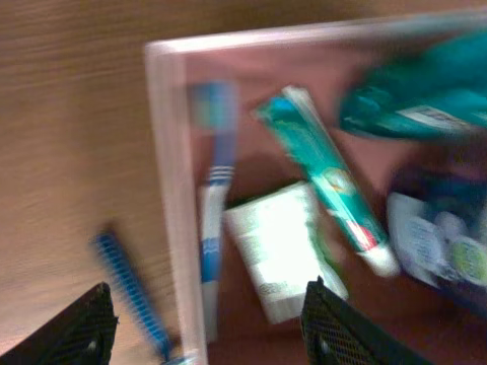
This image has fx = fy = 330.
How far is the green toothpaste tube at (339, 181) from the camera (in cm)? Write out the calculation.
Real size ≈ 14.2 cm
Edge pixels: (276, 95), (394, 256)
Apparent size = √((394 − 276)² + (256 − 95)²) = 200 px
Distance = focal length × real size ÷ apparent size = 330 × 14.2 ÷ 200 = 23.4 cm
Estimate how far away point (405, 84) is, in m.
0.153
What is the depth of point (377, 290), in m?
0.248
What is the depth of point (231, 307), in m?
0.245
